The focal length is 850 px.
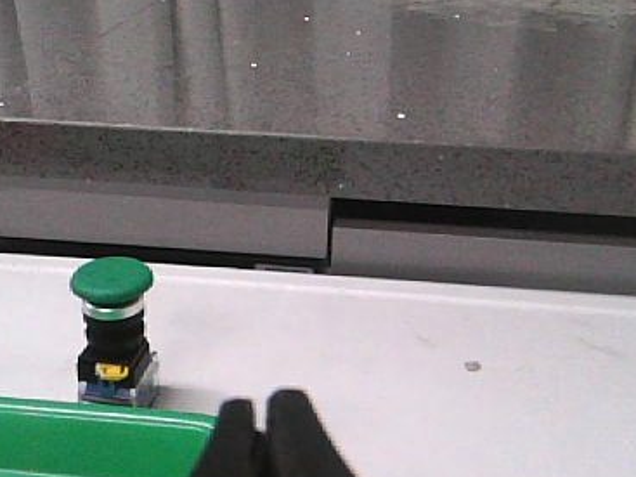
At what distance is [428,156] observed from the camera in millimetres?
512

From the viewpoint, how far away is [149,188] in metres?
0.547

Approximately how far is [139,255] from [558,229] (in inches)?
10.76

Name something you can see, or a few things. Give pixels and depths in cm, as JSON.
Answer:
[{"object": "green button", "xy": [113, 332], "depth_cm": 38.9}]

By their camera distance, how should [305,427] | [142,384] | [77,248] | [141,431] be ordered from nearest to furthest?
[305,427] → [141,431] → [142,384] → [77,248]

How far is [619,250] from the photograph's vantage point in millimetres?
546

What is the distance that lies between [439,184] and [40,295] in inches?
10.03

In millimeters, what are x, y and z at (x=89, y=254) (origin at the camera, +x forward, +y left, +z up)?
(578, 157, -11)

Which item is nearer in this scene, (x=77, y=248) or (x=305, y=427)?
(x=305, y=427)

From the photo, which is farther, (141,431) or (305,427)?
(141,431)

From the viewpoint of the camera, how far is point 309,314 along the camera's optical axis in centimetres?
51.6

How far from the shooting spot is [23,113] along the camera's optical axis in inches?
21.03

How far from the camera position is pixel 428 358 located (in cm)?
48.0

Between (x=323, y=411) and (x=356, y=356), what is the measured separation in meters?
0.054

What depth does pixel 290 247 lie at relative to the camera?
56.5 centimetres

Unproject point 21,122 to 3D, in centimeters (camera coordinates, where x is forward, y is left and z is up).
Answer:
(52.2, 18.5, 7.3)

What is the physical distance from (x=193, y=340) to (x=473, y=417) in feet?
0.526

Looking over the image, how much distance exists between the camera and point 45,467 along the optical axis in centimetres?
37.7
